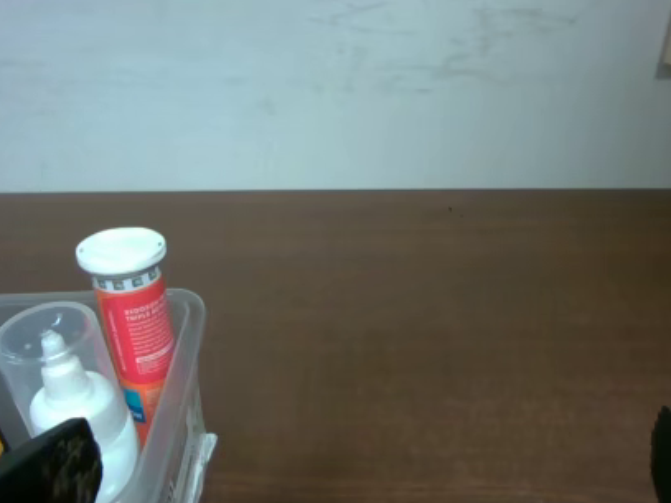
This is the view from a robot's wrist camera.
Measured from the camera, pixel 136,197 is 623 millimeters away.
The camera's distance to pixel 121,104 comes out to 591 millimeters.
The distance from the camera to pixel 286,429 is 317 millimeters.
